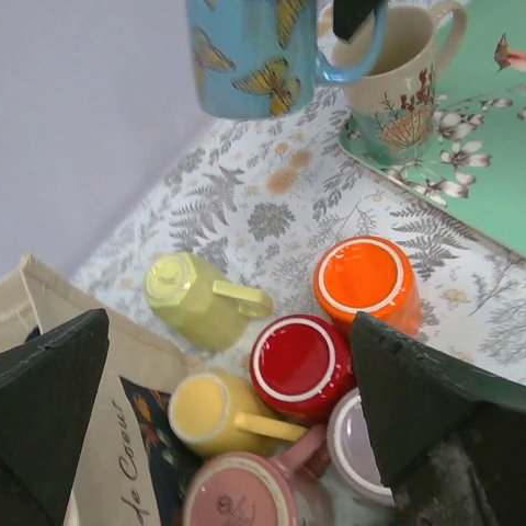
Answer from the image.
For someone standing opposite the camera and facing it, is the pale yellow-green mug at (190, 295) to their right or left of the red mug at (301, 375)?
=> Right
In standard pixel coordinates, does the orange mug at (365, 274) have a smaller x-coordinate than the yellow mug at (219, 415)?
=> No
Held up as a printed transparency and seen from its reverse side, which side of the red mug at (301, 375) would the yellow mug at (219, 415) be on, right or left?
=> Right
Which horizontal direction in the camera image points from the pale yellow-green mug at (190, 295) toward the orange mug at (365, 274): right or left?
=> Right
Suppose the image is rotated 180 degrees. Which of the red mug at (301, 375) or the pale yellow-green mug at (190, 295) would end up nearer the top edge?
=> The red mug
